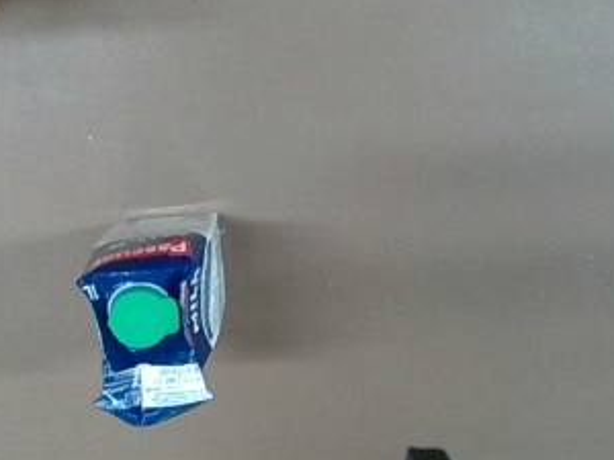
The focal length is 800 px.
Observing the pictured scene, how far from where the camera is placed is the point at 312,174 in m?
0.590

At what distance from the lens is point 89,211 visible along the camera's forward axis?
1.893ft

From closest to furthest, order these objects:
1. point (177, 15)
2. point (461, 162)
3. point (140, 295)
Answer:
point (140, 295) < point (177, 15) < point (461, 162)

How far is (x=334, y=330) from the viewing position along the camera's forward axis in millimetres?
613

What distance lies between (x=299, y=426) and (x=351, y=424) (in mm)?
40

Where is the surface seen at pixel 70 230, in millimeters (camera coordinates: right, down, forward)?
(-177, 0, 578)

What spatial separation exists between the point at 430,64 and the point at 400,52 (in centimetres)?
2.4

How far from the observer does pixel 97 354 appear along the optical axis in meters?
0.596

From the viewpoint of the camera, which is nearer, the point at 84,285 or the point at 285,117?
the point at 84,285

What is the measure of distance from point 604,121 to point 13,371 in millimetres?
482

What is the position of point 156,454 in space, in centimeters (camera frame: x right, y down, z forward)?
(-11.8, 17.5, 61.5)

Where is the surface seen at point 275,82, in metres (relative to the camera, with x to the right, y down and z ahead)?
(-0.024, -0.107, 0.576)

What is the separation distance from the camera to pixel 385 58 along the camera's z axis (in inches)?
22.88

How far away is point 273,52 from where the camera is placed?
1.875 ft

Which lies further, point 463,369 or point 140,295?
point 463,369

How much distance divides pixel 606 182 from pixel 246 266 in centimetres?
27.6

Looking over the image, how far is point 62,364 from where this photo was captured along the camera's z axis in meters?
0.595

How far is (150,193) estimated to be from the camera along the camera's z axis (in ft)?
1.902

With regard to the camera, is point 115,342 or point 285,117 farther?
point 285,117

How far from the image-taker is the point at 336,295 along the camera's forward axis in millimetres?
608

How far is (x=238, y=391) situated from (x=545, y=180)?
0.280 m

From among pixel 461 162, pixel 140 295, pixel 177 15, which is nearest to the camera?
pixel 140 295

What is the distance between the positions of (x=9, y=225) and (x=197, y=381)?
0.249m
